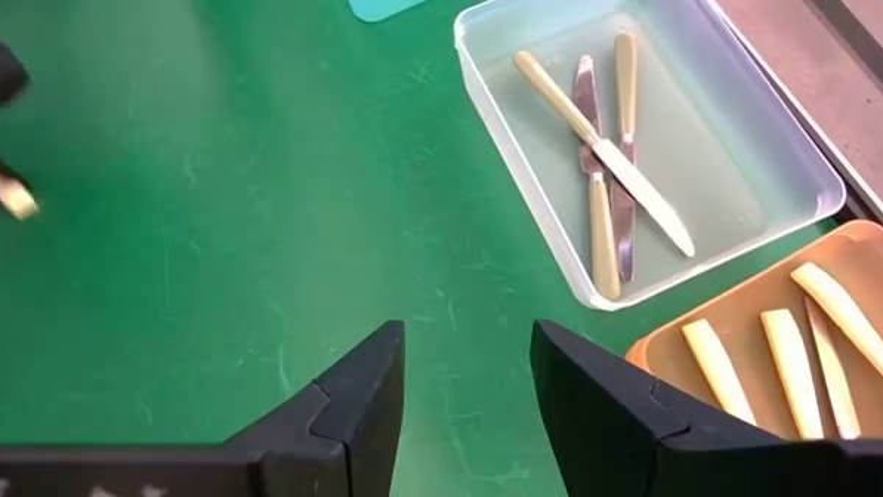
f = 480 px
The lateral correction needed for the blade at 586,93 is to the right.
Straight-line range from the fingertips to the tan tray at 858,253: 36.1 centimeters.
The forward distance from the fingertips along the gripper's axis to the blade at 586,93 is 34.7 centimeters.
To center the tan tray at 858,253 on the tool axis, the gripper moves 28.5 centimeters right and 5.2 centimeters down.
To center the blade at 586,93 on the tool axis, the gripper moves 12.4 centimeters right and 5.0 centimeters up.
